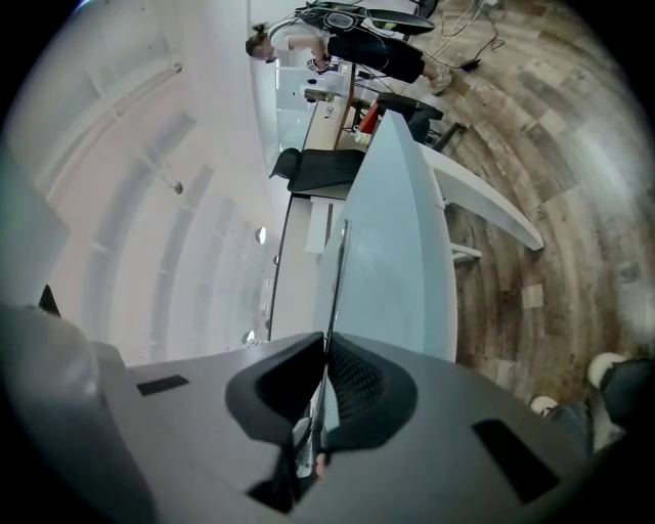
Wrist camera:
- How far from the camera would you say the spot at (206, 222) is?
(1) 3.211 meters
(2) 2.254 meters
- 1
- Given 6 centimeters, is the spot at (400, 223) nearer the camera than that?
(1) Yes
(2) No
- 2
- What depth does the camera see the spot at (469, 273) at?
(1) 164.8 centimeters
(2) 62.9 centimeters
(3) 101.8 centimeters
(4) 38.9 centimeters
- 2
